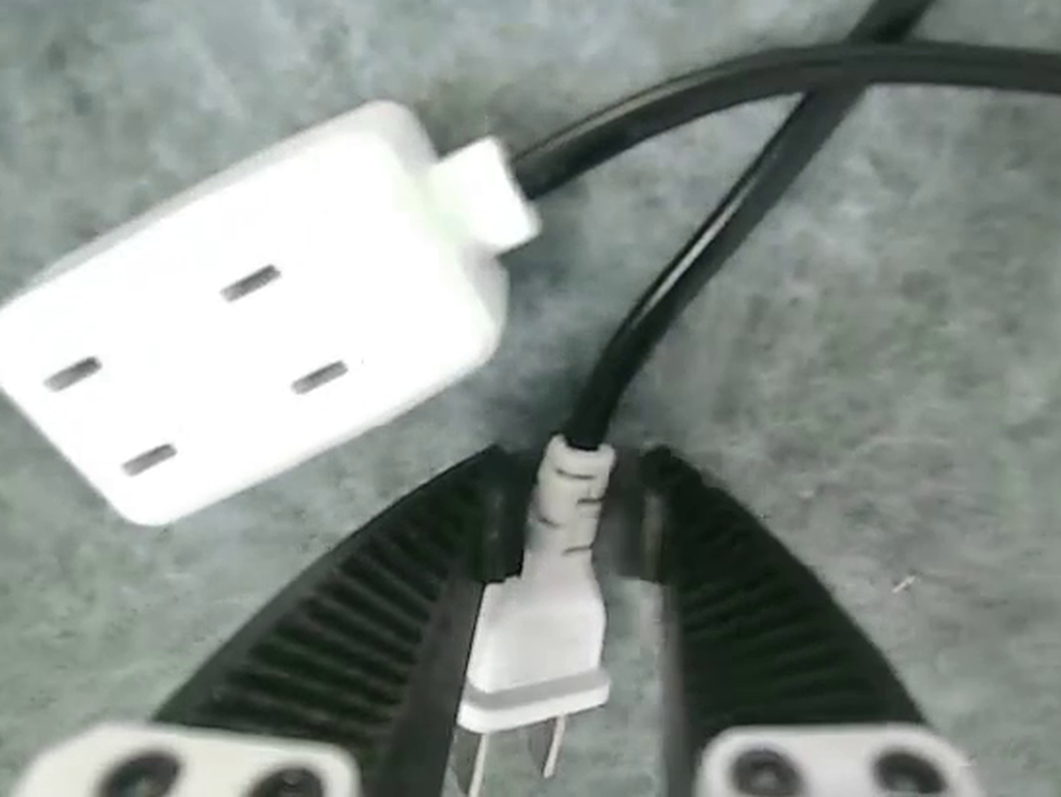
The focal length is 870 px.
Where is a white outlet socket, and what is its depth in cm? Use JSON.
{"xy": [252, 345], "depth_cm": 8.5}
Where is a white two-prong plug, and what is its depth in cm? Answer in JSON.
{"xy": [538, 627], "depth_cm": 11.8}
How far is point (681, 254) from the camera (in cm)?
10.5
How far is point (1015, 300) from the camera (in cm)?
10.8
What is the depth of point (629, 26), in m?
0.094
